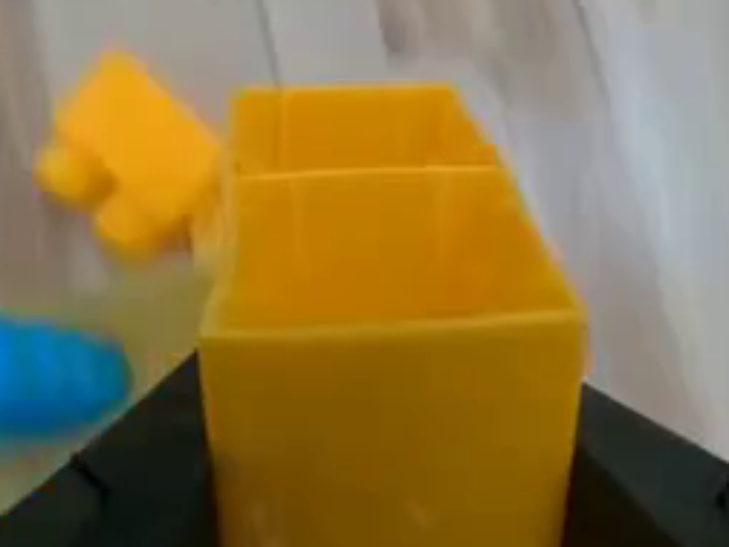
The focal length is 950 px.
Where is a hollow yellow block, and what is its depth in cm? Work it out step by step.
Pixel: (444, 531)
Edge pixels: (203, 374), (580, 374)
Apparent size = 580 - 203 = 377 px
Physical size ~ 3.1 cm
Depth = focal length * physical size / apparent size = 950 * 3.1 / 377 = 7.8 cm
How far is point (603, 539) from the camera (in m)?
0.077
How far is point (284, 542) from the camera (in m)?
0.083
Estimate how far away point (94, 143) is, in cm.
35.2
